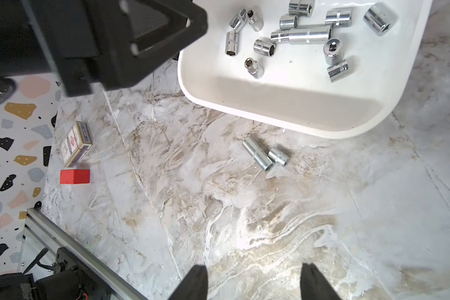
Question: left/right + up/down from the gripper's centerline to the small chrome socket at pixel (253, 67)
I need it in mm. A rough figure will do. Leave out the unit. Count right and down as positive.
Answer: [-3, -64]

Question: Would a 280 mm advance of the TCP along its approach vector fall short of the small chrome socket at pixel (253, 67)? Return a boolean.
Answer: False

